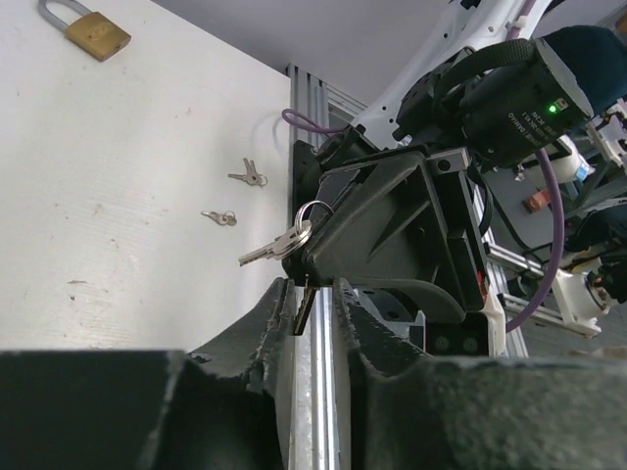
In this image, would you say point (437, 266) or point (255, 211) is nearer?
point (437, 266)

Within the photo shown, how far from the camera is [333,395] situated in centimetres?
48.0

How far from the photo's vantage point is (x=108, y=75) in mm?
495

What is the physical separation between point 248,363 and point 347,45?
78.2 cm

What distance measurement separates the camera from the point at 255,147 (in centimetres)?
59.4

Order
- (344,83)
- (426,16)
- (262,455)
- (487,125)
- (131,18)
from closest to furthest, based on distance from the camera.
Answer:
1. (262,455)
2. (487,125)
3. (131,18)
4. (426,16)
5. (344,83)

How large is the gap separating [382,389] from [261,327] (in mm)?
54

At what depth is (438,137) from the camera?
26.7cm

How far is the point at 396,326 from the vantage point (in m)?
0.260

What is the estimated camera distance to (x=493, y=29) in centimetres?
34.1

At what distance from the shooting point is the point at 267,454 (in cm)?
7.3

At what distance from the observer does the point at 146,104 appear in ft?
1.676

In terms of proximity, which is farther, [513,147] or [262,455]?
[513,147]

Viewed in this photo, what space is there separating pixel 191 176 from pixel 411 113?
0.310m

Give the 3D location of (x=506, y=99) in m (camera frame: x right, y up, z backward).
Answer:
(0.112, 0.081, -0.221)

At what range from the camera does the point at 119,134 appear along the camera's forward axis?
466 mm

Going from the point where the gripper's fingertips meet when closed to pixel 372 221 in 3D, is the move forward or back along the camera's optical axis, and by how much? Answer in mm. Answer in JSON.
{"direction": "forward", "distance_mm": 20}

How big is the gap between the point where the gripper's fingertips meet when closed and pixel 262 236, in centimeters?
38.3

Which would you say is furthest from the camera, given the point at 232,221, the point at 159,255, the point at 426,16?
the point at 426,16

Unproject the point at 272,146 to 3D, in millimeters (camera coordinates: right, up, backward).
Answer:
(-66, 149, -618)

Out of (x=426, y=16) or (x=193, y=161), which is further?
(x=426, y=16)

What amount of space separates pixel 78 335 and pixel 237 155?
319 mm

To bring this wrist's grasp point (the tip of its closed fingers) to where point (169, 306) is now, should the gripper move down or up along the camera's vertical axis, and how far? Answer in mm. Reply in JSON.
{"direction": "down", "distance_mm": 55}

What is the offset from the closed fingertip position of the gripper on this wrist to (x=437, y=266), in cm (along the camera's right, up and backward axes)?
(6.6, 0.3, -5.5)

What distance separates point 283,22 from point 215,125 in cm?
27.2

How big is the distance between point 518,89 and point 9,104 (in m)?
0.485

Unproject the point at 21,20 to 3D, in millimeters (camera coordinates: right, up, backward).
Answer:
(-352, 263, -458)
